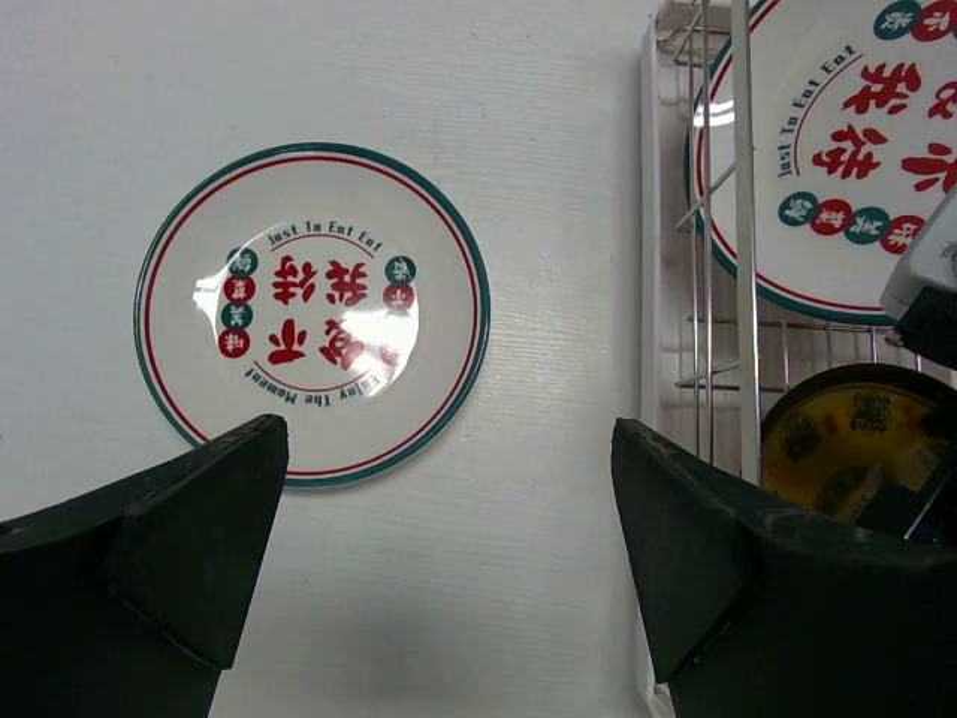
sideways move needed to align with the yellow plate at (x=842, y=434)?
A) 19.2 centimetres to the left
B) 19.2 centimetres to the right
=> B) 19.2 centimetres to the right
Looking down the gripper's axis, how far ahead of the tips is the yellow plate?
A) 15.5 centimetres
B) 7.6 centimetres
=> B) 7.6 centimetres
